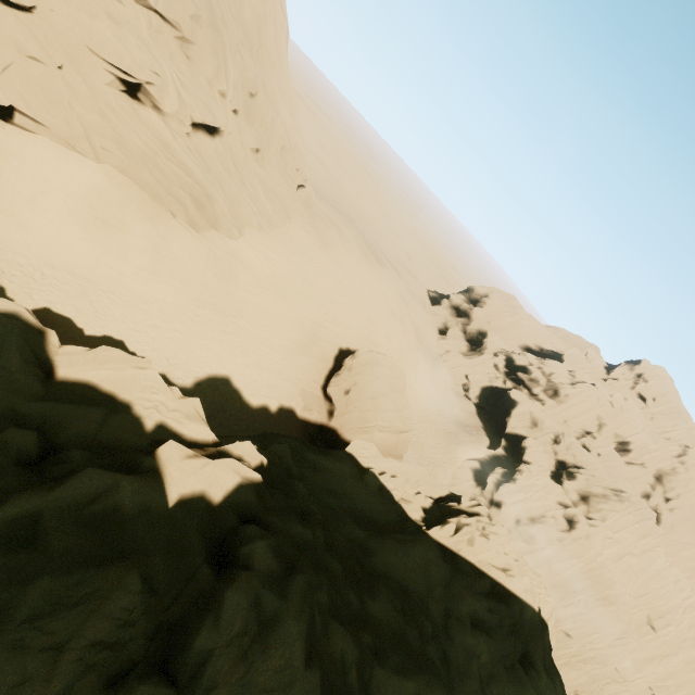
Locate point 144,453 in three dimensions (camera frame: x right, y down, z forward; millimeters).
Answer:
(-4036, 2110, 6926)

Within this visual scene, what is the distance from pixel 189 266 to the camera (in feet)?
80.3

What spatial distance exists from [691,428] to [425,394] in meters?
48.5

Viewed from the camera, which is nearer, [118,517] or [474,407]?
[118,517]

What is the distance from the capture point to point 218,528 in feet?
20.4

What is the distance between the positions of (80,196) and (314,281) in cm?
1929

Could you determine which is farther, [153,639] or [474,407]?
[474,407]

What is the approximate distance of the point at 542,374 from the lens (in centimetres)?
5884

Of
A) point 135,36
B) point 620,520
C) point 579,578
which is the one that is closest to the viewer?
point 135,36

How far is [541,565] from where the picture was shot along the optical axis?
104 feet

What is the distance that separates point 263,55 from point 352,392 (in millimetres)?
28423

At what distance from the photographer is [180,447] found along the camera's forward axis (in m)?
6.27

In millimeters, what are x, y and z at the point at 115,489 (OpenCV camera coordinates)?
(-3206, 1959, 4805)

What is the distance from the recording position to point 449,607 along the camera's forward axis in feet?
42.2

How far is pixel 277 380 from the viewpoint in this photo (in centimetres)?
2656

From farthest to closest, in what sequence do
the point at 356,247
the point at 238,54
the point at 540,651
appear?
the point at 356,247, the point at 238,54, the point at 540,651

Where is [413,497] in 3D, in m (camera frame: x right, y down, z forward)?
(3.40, 7.78, 17.97)

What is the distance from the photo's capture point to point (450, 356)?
208 feet

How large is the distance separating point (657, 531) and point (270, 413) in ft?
152

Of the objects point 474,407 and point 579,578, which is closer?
point 579,578

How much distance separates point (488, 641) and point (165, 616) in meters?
13.2

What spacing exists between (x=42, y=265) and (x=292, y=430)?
17599mm

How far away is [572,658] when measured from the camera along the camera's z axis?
32.1m
